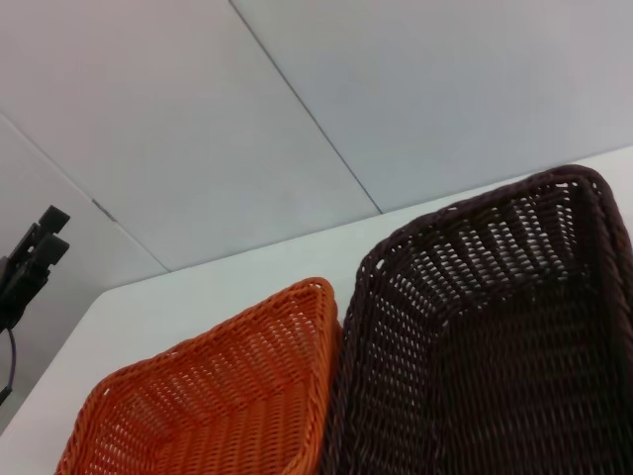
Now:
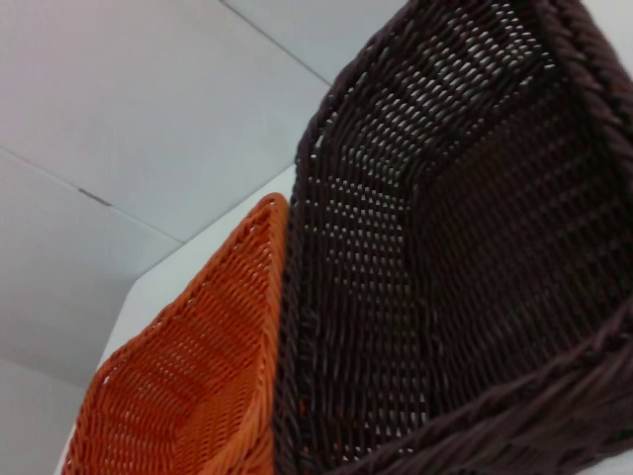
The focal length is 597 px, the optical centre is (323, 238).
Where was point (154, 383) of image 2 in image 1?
[148, 404]
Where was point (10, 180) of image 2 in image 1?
[28, 173]
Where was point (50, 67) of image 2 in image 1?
[122, 99]
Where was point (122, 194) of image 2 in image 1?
[132, 215]
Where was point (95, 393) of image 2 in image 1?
[96, 402]
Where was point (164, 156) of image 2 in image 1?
[189, 197]
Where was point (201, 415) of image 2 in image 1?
[186, 443]
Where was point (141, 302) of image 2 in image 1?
[111, 315]
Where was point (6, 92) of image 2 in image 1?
[67, 104]
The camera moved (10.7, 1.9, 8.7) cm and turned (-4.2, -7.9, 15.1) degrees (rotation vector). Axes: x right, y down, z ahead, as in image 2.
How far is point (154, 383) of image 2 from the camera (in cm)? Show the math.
Match in image 1: (148, 404)
Lens distortion: small
Without the rotation = (148, 404) rotated by (4.2, 7.9, -15.1) degrees = (277, 382)
Parallax in x = 277 − 154 = 123 px
Pixels from centre = 277 − 323 = -46 px
Depth = (focal length × move right − pixels from centre × move ahead) / parallax = (597 × 10.7 − (-46) × 8.7) / 123 = (6387.9 − (-400.2)) / 123 = 6788.1 / 123 = 55.2 cm
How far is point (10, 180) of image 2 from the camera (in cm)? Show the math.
Match in image 1: (28, 173)
Lens distortion: small
Without the rotation = (28, 173) rotated by (4.2, 7.9, -15.1) degrees = (111, 199)
Parallax in x = 111 − 10 = 101 px
Pixels from centre = 111 − 323 = -212 px
Depth = (focal length × move right − pixels from centre × move ahead) / parallax = (597 × 10.7 − (-212) × 8.7) / 101 = (6387.9 − (-1844.4)) / 101 = 8232.3 / 101 = 81.5 cm
